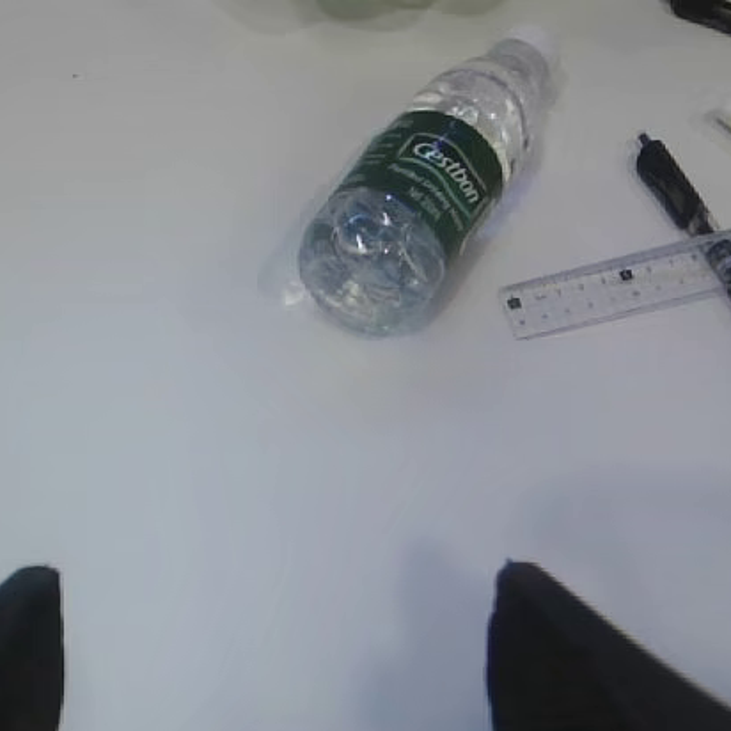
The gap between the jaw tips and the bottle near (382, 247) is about 26 cm.
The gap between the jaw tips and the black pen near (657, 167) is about 38 cm.
